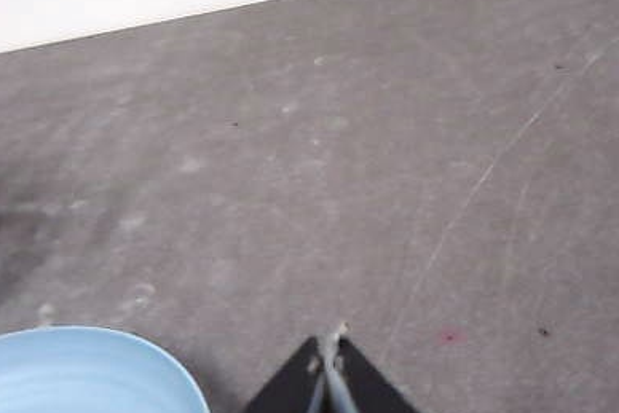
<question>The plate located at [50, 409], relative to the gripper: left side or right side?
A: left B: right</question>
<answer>A</answer>
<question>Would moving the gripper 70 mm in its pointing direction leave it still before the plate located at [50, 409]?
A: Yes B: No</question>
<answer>A</answer>
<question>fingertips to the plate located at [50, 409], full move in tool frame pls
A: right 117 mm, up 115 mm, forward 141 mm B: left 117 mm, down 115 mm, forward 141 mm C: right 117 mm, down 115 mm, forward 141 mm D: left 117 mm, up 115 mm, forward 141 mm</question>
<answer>B</answer>
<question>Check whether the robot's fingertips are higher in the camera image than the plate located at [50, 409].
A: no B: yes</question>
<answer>B</answer>
